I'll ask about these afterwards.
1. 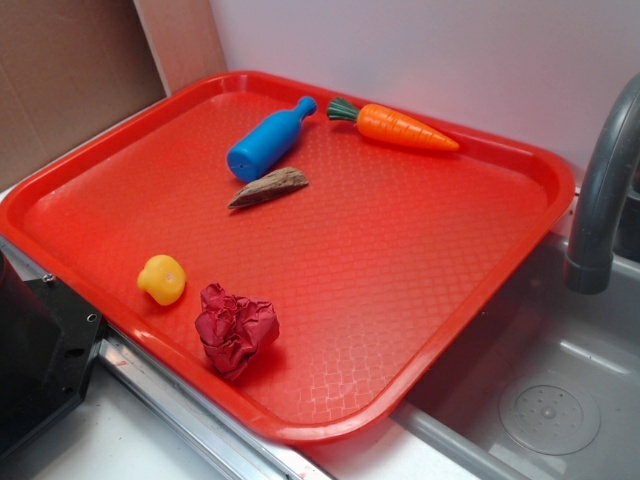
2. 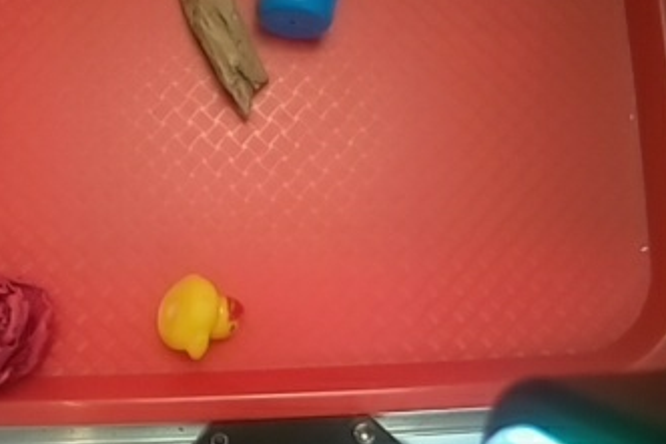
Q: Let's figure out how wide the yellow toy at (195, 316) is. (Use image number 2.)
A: 29mm
